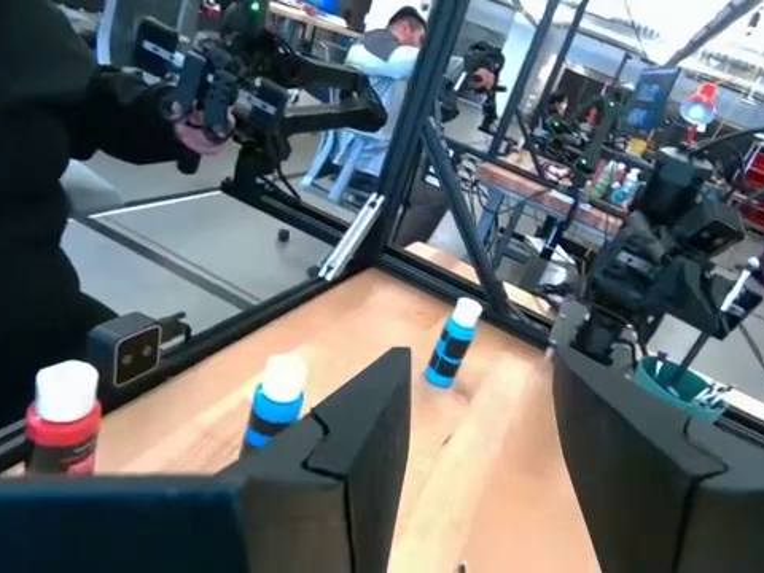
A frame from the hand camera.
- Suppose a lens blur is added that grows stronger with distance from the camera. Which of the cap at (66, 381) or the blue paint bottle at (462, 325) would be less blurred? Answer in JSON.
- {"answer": "the cap"}
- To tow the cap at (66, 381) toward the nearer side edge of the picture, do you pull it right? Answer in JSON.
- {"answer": "no"}
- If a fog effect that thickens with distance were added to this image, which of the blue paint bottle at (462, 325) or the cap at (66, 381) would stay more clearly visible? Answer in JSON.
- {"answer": "the cap"}
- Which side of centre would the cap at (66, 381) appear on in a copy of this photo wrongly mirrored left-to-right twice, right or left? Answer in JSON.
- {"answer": "left"}
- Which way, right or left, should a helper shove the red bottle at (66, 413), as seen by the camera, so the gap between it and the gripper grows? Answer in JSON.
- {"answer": "left"}
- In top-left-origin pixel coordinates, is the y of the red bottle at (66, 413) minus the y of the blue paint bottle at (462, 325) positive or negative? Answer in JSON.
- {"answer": "positive"}
